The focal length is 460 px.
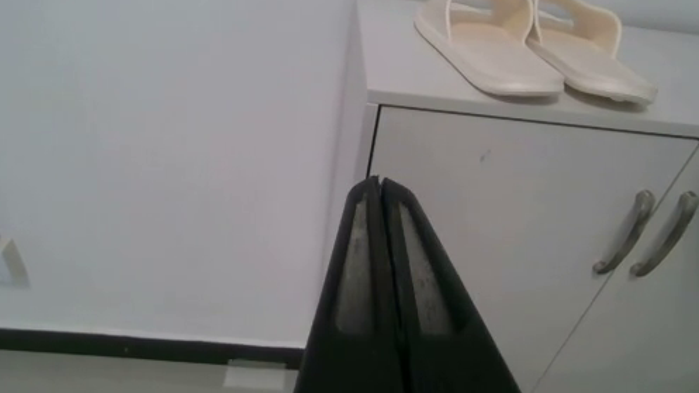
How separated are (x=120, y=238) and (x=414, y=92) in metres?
0.663

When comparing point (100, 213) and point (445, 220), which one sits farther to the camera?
point (100, 213)

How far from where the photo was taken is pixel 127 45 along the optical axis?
2.025ft

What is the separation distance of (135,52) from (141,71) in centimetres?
2.5

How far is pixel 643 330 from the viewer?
20.74 inches

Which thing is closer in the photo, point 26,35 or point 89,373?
point 26,35

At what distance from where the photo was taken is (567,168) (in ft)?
1.274

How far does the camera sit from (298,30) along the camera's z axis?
61.8cm

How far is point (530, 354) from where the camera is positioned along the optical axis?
54.8 centimetres

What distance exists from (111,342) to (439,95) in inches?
35.68

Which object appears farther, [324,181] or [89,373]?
[89,373]

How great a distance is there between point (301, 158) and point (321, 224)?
130mm

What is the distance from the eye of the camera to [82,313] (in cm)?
90.1

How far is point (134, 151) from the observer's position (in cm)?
70.1

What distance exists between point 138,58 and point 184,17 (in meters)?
0.090

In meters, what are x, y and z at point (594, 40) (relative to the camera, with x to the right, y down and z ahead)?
(0.239, -0.153, 0.450)

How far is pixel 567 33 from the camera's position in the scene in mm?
455

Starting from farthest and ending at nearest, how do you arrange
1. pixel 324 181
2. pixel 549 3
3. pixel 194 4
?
pixel 324 181 > pixel 194 4 > pixel 549 3

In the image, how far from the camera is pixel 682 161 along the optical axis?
392 mm

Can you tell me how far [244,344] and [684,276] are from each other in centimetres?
79.5

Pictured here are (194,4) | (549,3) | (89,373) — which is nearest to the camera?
(549,3)

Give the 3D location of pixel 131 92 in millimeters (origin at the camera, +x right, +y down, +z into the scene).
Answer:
(-315, -150, 651)

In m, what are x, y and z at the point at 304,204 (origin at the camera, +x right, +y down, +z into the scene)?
(-0.078, 0.015, 0.764)
